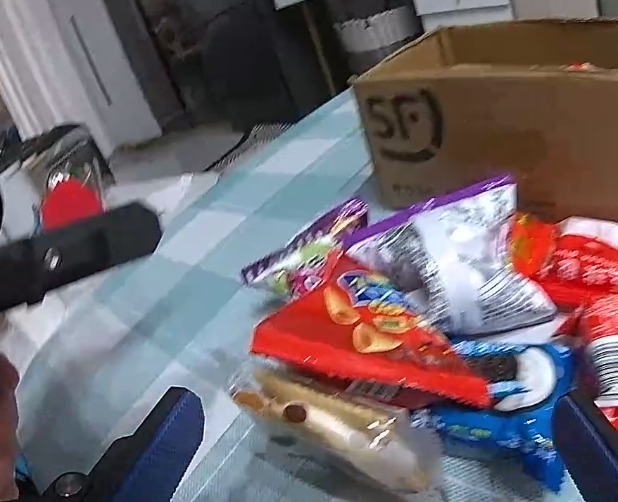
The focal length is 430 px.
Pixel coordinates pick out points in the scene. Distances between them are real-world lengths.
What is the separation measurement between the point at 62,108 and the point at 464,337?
3.98m

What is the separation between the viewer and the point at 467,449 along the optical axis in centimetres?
16.5

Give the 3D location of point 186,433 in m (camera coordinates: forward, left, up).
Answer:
(0.097, 0.032, -0.044)

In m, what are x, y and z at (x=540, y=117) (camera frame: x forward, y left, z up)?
(0.212, -0.127, 0.078)

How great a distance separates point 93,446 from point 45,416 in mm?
81

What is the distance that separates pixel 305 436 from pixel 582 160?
0.21 m

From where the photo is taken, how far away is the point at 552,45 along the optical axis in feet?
1.02

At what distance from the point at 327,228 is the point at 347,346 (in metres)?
0.13

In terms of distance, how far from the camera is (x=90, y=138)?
1.85m

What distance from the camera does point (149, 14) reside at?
8.148ft

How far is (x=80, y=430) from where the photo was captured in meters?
0.26

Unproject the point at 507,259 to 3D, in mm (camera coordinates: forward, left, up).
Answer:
(194, -95, -3)

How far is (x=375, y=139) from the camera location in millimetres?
296

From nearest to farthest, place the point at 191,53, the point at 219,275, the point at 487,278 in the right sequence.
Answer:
the point at 487,278 → the point at 219,275 → the point at 191,53

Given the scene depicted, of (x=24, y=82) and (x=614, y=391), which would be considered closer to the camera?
(x=614, y=391)

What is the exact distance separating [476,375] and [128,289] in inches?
13.20

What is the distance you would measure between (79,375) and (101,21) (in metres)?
3.45

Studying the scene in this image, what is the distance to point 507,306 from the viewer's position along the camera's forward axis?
0.589 ft

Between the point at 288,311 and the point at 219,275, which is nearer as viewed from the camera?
the point at 288,311

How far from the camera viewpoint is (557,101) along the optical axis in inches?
7.84

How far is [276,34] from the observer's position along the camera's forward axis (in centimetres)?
205.0

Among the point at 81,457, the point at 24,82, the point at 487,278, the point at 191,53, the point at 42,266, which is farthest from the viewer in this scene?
the point at 24,82

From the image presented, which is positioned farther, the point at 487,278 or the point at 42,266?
the point at 487,278
